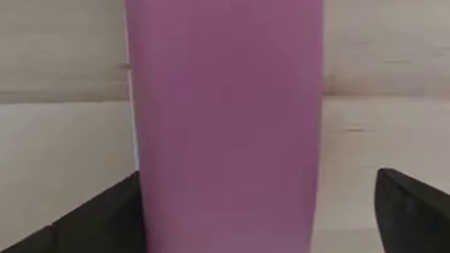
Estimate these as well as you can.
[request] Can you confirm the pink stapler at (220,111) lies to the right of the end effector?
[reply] Nope
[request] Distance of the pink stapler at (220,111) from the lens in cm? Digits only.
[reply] 7.6
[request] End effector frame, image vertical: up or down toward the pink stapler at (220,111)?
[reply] up
